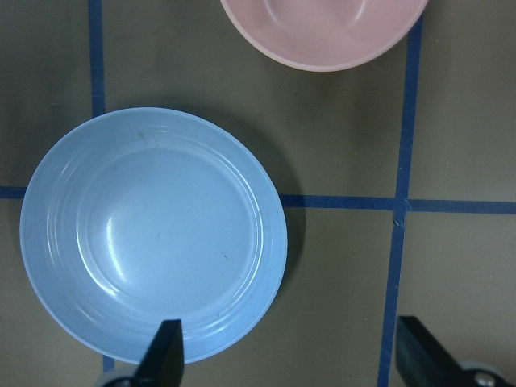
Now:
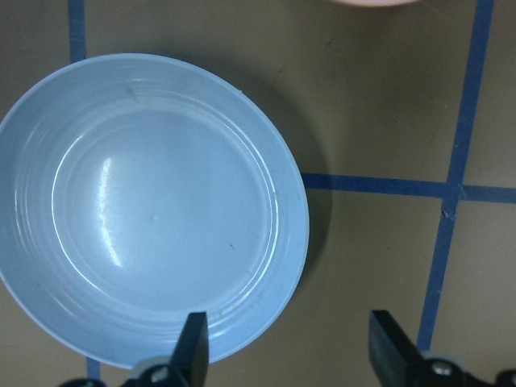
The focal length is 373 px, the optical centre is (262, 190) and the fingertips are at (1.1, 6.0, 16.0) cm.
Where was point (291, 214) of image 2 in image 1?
[272, 228]
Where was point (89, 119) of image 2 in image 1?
[109, 157]
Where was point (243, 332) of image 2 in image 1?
[237, 328]
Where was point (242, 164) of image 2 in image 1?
[232, 189]
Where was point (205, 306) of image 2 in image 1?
[205, 309]
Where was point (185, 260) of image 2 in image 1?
[187, 271]
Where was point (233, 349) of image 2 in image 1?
[229, 343]
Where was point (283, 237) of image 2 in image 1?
[267, 247]
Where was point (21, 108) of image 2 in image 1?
[55, 152]
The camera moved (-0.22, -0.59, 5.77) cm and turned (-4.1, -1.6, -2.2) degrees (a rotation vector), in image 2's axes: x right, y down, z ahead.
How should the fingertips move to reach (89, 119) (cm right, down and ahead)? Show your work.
In image 1: (109, 157)
Lens distortion: small
Corrected for the turn = (109, 157) rotated by (4.1, 1.6, 2.2) degrees = (122, 125)
Disparity in x = 122 − 89 = 33 px
Pixels from centre = 122 − 262 = -140 px
Depth = (focal length × move right − pixels from centre × move ahead) / disparity = (373 × (-0.22) − (-140) × 5.77) / 33 = (-82.06 − (-807.8)) / 33 = 725.74 / 33 = 22.0 cm
Right of the camera = (x − centre x) × depth / focal length = (89 − 262) × 22.0 / 373 = -10.2 cm
Down from the camera = (y − centre y) × depth / focal length = (119 − 190) × 22.0 / 373 = -4.2 cm
Offset = (right, down, depth) − fingertips = (-10.2, -4.2, 22.0) − (1.1, 6.0, 16.0) = (-11.3, -10.2, 6.0) cm
Between the fingers? no
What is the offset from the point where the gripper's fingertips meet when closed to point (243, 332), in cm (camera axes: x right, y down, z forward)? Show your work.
In image 1: (237, 328)
Lens distortion: small
Corrected for the turn = (237, 328) rotated by (4.1, 1.6, 2.2) degrees = (243, 297)
Disparity in y = 297 − 332 = -35 px
Pixels from centre = 297 − 190 = 107 px
Depth = (focal length × move down − pixels from centre × move ahead) / disparity = (373 × (-0.59) − 107 × 5.77) / (-35) = (-220.07 − 617.39) / (-35) = -837.46 / (-35) = 23.9 cm
Right of the camera = (x − centre x) × depth / focal length = (243 − 262) × 23.9 / 373 = -1.2 cm
Down from the camera = (y − centre y) × depth / focal length = (332 − 190) × 23.9 / 373 = 9.1 cm
Offset = (right, down, depth) − fingertips = (-1.2, 9.1, 23.9) − (1.1, 6.0, 16.0) = (-2.3, 3.1, 7.9) cm
Between the fingers? no
